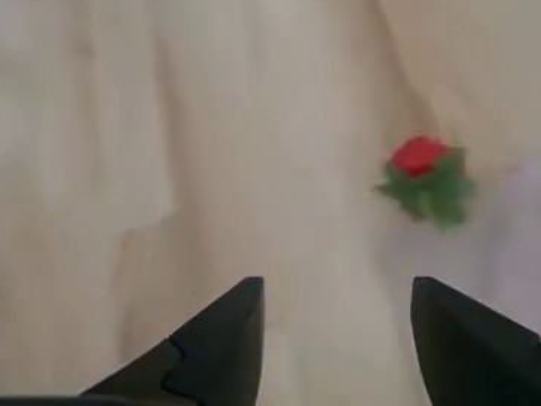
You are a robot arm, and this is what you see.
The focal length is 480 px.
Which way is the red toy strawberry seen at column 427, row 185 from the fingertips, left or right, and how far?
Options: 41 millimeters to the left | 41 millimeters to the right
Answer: 41 millimeters to the right
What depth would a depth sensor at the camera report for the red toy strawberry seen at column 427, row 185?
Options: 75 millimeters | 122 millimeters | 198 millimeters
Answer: 198 millimeters
